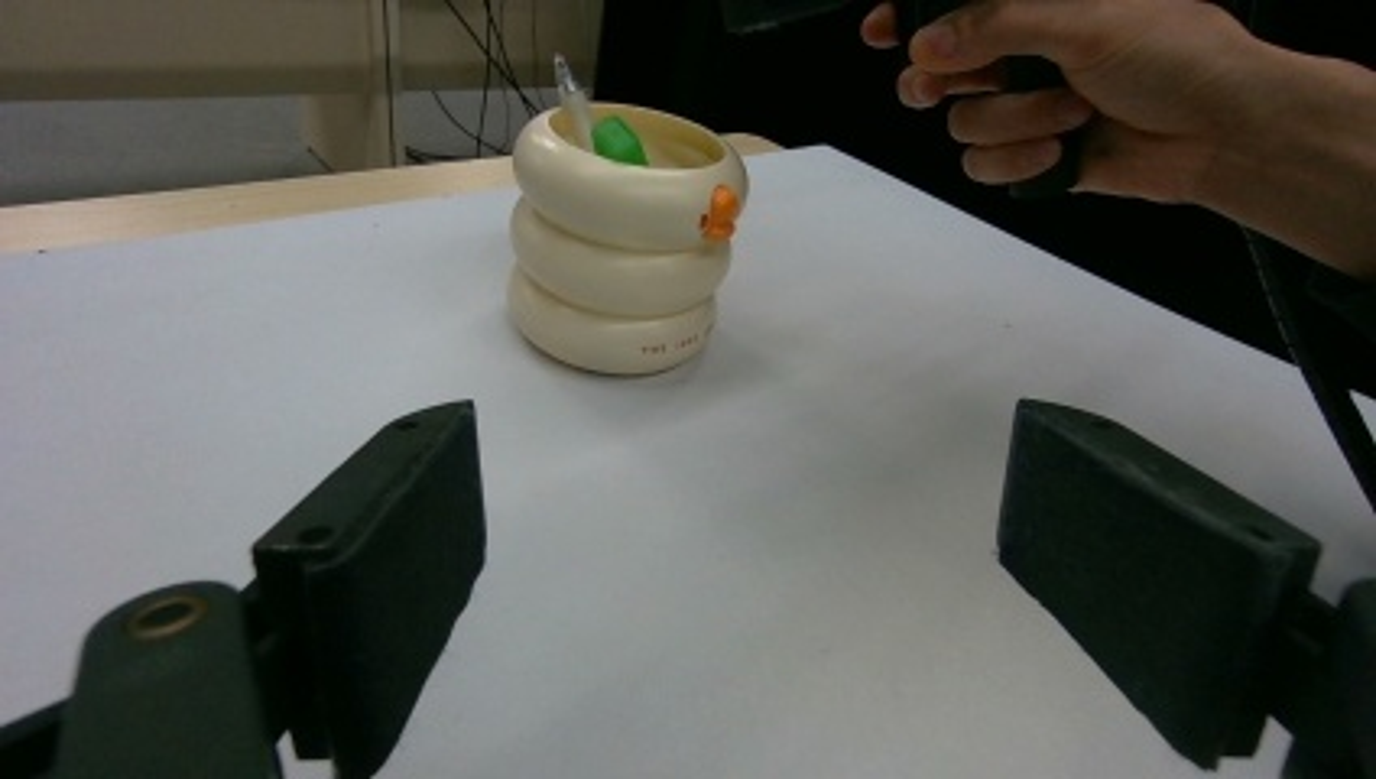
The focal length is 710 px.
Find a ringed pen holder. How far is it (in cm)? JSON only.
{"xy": [624, 225], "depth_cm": 27.7}
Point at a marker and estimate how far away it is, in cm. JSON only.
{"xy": [569, 102], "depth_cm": 31.3}
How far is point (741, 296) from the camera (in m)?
0.41
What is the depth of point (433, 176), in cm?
51.6
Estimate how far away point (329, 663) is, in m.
0.06
